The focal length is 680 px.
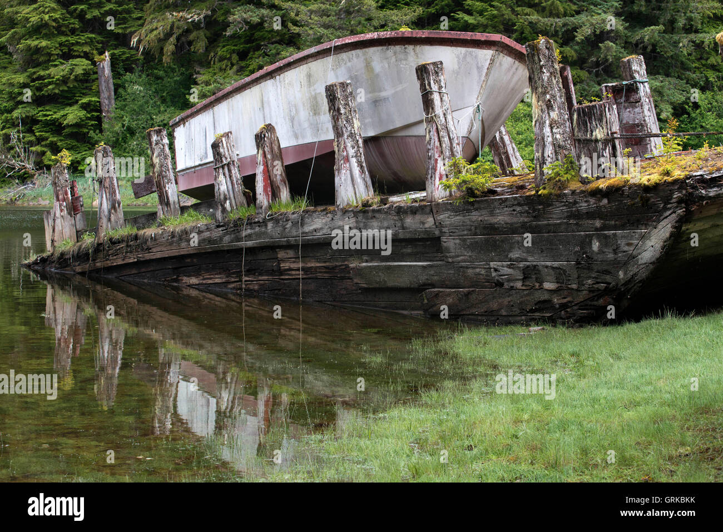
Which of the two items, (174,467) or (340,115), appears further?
(340,115)

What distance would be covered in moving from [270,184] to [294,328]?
2819mm

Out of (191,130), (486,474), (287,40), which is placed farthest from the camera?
(287,40)

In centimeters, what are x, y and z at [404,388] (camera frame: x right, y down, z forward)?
(36, 102, 567)

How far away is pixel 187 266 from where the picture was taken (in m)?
12.3

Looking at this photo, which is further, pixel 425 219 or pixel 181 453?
pixel 425 219

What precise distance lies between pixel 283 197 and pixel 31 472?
6.75 m

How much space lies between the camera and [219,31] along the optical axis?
35000 millimetres

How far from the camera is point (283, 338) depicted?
26.1ft

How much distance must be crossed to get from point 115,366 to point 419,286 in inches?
148

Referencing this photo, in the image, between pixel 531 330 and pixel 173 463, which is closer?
pixel 173 463

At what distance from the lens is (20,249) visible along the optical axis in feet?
60.8

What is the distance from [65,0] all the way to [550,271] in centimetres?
4111

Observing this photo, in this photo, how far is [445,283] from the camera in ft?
27.2

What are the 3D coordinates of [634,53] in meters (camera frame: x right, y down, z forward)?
(10.89, -8.47, 27.00)

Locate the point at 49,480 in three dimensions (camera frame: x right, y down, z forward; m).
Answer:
(-1.77, 1.21, 3.84)

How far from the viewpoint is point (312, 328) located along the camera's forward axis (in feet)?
27.7

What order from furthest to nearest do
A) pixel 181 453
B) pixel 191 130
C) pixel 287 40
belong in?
pixel 287 40
pixel 191 130
pixel 181 453

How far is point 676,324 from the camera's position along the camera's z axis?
6477mm

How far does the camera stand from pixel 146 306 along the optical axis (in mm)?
10602

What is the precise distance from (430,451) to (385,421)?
719 mm

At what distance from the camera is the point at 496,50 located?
32.1 feet

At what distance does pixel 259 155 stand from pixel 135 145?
90.1 ft
